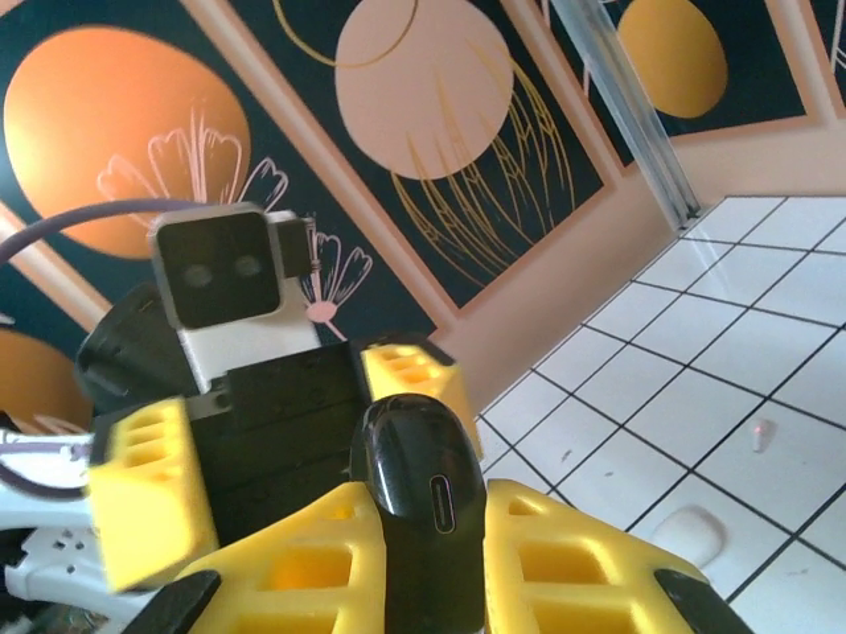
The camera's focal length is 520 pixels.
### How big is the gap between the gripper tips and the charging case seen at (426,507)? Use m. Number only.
0.014

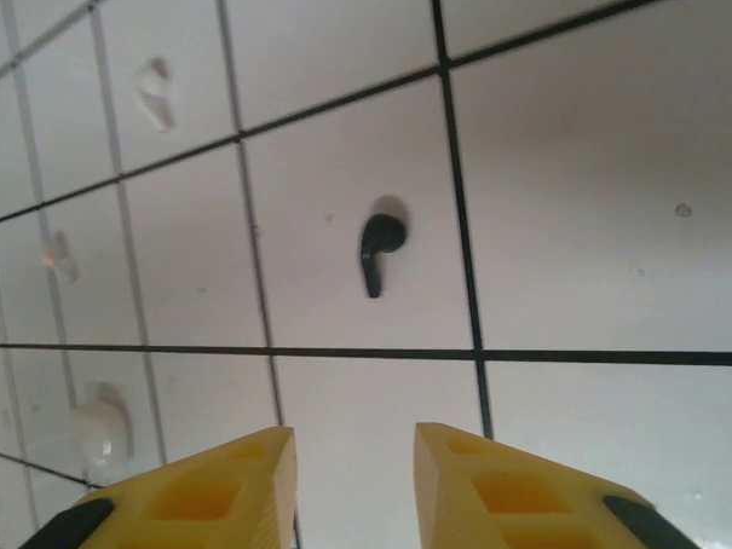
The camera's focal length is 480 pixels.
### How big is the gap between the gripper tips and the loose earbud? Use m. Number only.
0.096

